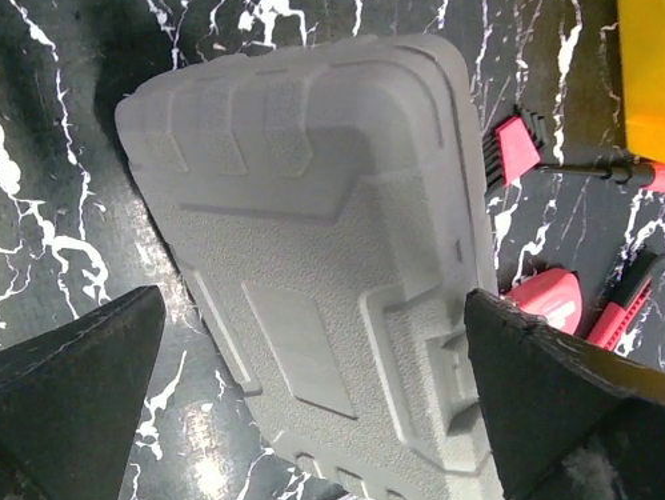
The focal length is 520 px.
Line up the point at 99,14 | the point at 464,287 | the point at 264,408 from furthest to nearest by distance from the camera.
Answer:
the point at 264,408, the point at 99,14, the point at 464,287

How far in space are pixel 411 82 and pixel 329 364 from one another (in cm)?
10.7

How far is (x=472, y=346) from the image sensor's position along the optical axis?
0.464ft

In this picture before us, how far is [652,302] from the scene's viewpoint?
0.481 m

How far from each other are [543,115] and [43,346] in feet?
1.002

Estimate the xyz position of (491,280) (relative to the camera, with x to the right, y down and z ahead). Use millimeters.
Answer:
(52, 10, 173)

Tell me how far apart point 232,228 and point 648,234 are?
39.0 cm

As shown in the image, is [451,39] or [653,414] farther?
[451,39]

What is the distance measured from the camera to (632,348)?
49.6 cm

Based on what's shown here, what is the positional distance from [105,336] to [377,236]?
0.070 metres

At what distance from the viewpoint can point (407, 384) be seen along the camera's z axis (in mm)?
167

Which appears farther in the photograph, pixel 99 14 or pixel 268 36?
pixel 268 36

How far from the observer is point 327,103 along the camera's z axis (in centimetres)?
12.6

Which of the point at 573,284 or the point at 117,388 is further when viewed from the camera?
the point at 573,284

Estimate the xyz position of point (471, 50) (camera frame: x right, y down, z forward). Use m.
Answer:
(0.073, -0.106, 0.272)

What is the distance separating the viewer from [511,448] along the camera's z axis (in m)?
0.115

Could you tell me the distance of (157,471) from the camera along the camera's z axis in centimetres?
27.3

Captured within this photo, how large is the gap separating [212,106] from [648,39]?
11.08 inches

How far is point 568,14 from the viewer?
29.7cm

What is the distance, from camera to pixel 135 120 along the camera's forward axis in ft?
0.591

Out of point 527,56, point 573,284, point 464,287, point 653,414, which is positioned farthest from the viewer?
point 573,284

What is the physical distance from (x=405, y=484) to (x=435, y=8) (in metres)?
0.215

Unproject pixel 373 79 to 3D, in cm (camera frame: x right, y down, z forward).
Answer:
(1.0, -4.0, 12.0)
